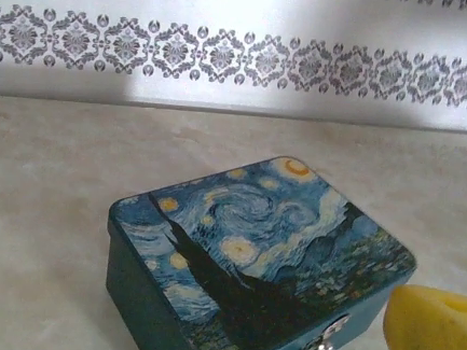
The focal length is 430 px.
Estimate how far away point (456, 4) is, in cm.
52.7
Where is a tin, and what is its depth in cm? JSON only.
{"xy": [253, 265], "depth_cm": 25.2}
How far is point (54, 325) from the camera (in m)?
0.281
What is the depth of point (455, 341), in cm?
7.3
